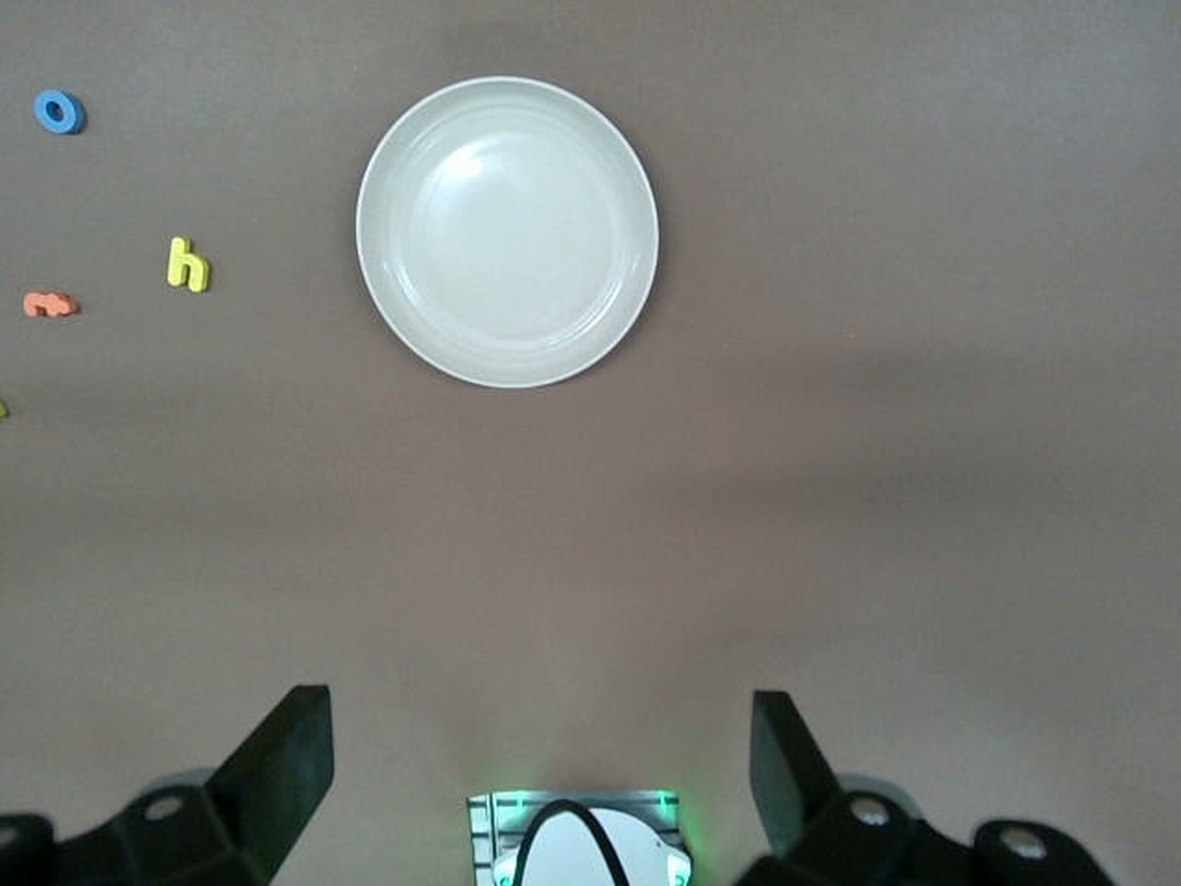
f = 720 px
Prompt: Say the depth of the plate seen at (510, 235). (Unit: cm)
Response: 48.7 centimeters

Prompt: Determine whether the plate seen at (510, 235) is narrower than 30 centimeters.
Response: yes

